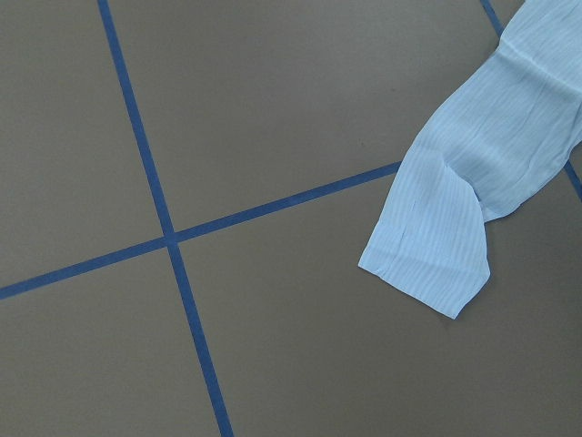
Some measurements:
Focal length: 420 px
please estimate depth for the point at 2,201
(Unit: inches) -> 15.3 inches
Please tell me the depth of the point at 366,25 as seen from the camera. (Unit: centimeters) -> 45.5 centimeters
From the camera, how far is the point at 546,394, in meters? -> 0.383 meters
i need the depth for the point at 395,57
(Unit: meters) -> 0.449 meters
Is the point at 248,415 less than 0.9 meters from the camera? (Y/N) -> Y
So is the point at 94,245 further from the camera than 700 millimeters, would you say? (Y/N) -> N
